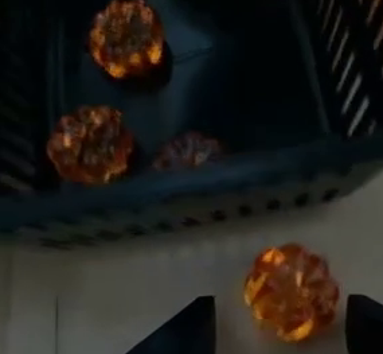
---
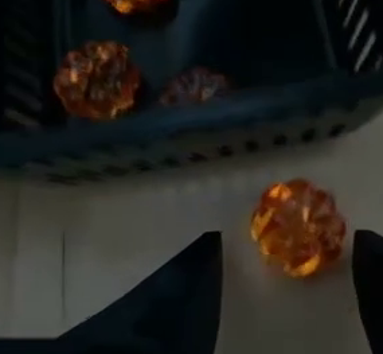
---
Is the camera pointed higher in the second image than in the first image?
No
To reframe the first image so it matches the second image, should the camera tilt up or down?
Down
